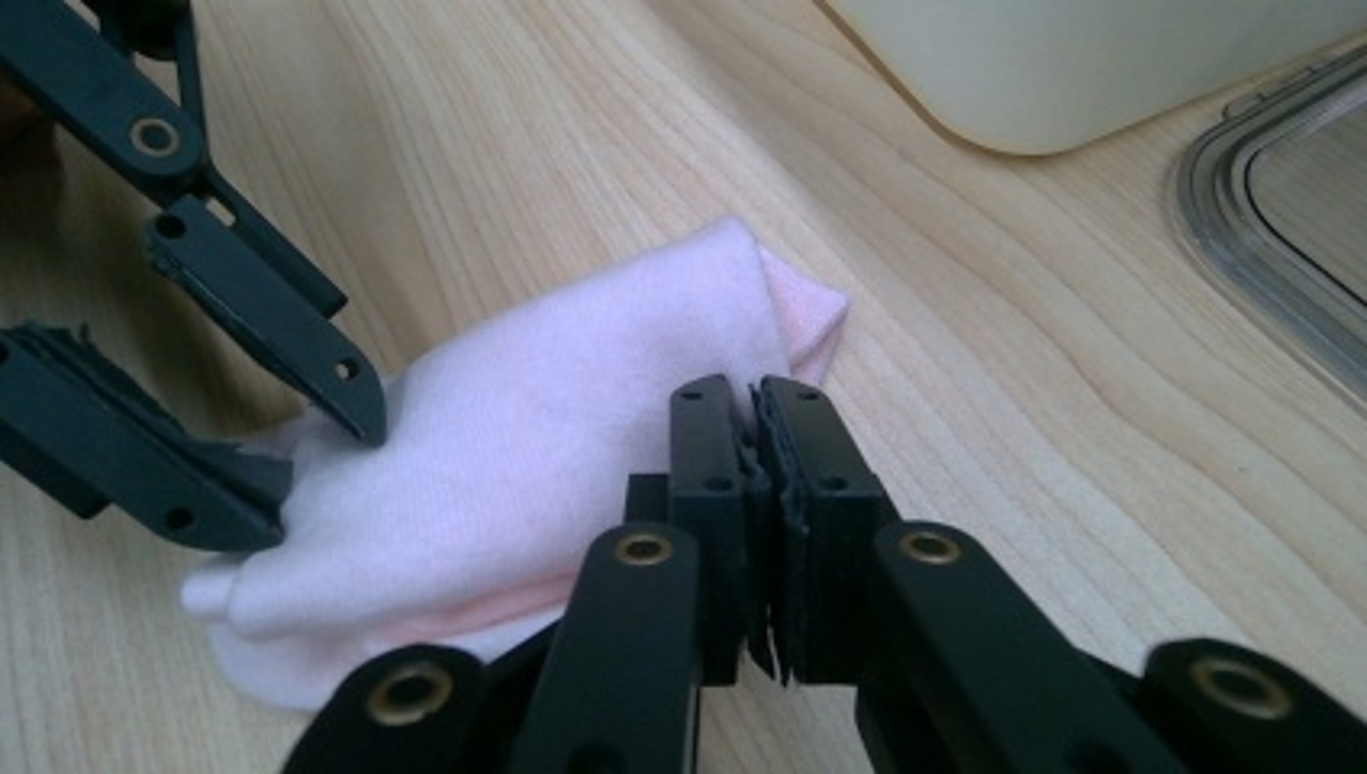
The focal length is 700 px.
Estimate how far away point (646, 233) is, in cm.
14.7
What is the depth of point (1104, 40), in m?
0.129
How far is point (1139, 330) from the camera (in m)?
0.141
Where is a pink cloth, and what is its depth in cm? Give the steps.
Position in the image: (443, 524)
Opposite edges: (210, 632), (845, 309)
Size in the image = √((845 − 210)² + (632 − 309)²) = 712 px
Real size ≈ 10.8 cm
Distance = focal length × real size / size in the image = 700 × 10.8 / 712 = 10.6 cm
